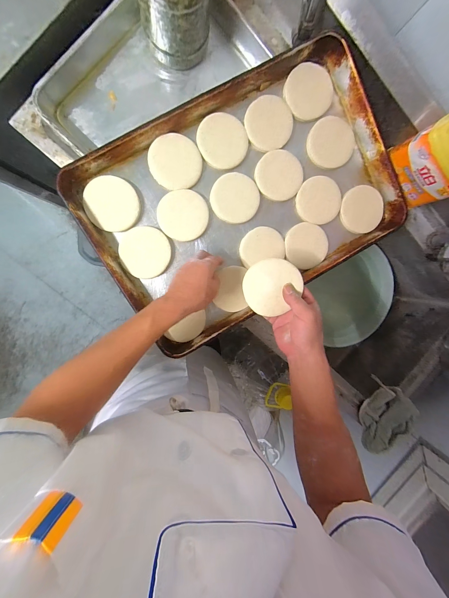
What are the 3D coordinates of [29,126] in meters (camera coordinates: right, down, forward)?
(-0.388, -0.343, 0.475)

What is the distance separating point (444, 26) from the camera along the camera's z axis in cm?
44.5

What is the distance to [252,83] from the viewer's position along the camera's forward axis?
1.552ft

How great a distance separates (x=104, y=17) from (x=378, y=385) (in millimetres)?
1117

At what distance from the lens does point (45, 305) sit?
124.0 cm

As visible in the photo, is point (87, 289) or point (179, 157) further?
point (87, 289)

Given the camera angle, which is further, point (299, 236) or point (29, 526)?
point (299, 236)

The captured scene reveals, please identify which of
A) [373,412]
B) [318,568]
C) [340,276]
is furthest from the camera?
[340,276]

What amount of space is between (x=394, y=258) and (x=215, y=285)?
0.721 metres

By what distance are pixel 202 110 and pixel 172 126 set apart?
6.7cm

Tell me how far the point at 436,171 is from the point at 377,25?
0.295 metres

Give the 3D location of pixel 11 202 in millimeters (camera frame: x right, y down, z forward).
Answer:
(-1031, -467, 1159)

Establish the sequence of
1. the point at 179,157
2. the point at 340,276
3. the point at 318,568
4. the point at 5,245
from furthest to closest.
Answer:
the point at 5,245
the point at 340,276
the point at 179,157
the point at 318,568

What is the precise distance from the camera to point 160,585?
118 mm

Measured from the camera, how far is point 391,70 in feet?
1.607

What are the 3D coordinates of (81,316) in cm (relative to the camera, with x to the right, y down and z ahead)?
(-74.0, 9.3, 124.1)

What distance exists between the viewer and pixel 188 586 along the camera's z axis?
0.399 ft

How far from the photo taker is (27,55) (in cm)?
45.3

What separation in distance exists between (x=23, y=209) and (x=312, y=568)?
1.571 meters

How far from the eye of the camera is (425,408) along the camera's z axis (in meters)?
0.777

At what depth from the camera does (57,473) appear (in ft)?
0.643

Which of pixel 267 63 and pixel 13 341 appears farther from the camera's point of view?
pixel 13 341

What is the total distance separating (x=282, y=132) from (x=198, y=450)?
591 mm
